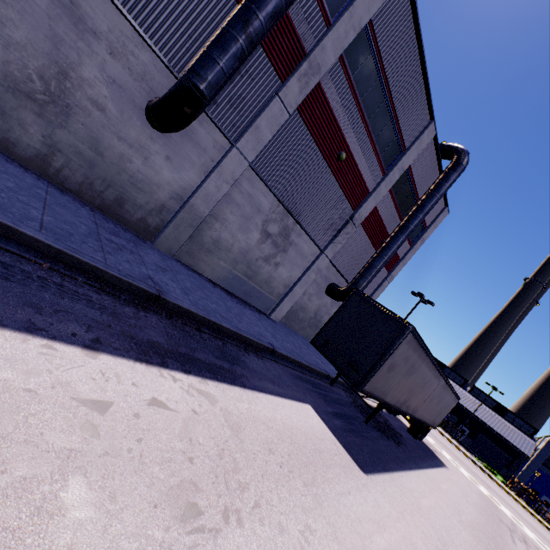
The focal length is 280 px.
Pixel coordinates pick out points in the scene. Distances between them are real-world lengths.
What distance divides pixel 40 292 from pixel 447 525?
11.8 metres

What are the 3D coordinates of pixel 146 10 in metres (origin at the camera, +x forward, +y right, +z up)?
(7.59, -3.55, 7.29)

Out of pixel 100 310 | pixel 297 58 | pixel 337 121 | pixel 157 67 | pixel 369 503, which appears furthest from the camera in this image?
pixel 337 121

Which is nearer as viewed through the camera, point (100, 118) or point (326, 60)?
point (100, 118)

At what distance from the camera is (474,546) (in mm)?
8242

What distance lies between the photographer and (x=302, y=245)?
49.7 feet

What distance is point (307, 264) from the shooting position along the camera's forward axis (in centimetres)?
1609

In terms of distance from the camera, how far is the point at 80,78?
7500mm

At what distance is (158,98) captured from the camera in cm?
785

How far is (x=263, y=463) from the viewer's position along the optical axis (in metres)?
4.39

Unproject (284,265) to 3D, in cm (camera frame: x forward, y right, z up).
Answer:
(1509, 50, 54)

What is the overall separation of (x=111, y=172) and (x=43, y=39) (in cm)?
329

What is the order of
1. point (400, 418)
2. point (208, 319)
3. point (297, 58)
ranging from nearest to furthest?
point (208, 319)
point (297, 58)
point (400, 418)

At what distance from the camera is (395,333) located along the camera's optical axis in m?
9.29

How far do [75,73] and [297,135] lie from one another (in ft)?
25.6

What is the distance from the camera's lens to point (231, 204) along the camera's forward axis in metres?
11.7

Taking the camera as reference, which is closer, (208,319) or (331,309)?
(208,319)

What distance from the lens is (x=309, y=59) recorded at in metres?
10.5

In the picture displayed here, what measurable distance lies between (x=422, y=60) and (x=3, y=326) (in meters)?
18.5

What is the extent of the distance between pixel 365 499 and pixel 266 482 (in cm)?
317

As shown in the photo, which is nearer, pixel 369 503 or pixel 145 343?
pixel 145 343

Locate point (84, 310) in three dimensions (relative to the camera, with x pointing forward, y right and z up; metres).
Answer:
(4.47, -3.10, -0.58)

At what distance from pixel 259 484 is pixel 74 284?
452cm
